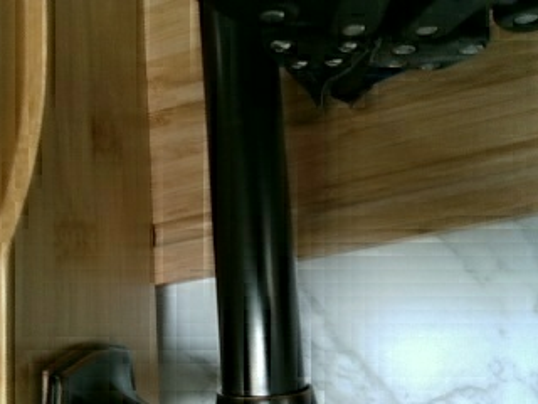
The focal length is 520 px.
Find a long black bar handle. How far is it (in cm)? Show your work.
Pixel: (259, 322)
Endpoints: (212, 203), (288, 200)
Size in the image = √((288 − 212)² + (203 − 200)²) = 76 px
Real size ≈ 2.0 cm
Depth = focal length × real size ÷ size in the image = 520 × 2.0 ÷ 76 = 13.7 cm
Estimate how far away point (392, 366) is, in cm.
19.1
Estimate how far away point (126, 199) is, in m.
0.183
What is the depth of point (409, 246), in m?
0.194
